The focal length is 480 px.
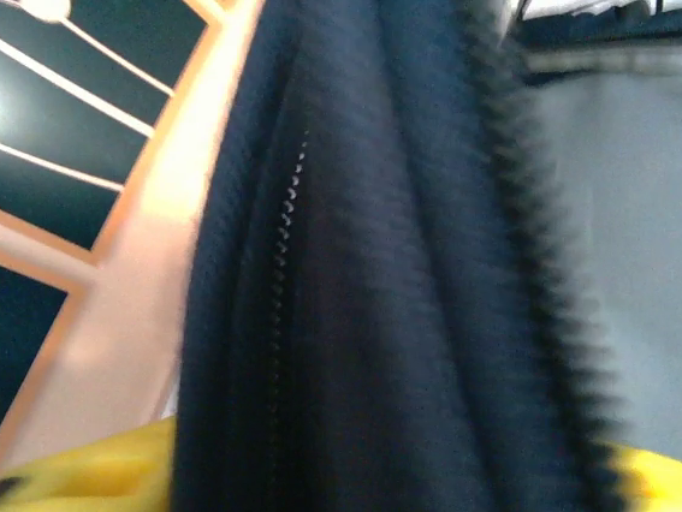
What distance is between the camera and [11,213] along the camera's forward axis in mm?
419

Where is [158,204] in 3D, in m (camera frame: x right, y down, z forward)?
(-0.196, -0.055, 0.513)

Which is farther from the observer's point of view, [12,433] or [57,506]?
[12,433]

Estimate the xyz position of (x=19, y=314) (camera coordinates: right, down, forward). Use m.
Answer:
(-0.282, 0.051, 0.419)

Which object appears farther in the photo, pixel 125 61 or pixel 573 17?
pixel 125 61

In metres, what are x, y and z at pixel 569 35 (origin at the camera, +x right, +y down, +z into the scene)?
(0.113, -0.109, 0.232)

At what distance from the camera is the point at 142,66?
51.0cm

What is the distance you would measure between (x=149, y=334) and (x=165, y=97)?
25.8 centimetres

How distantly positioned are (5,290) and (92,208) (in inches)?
4.11

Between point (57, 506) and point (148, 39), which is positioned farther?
point (148, 39)

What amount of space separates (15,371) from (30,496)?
43.6 centimetres

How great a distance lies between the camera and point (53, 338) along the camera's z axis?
43.6 centimetres

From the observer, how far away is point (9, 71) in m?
0.424

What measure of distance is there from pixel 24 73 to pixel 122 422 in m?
0.340

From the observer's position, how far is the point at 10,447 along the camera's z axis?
407 millimetres

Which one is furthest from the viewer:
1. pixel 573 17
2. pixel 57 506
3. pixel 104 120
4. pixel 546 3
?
pixel 104 120

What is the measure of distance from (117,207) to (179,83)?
0.533 ft

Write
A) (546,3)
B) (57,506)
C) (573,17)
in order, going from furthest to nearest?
(546,3) → (573,17) → (57,506)

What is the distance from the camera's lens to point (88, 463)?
2.78 inches

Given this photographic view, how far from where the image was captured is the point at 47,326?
434mm

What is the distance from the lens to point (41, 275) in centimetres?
43.2

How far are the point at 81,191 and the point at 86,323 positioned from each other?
0.127m

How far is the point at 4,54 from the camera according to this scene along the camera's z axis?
1.385ft
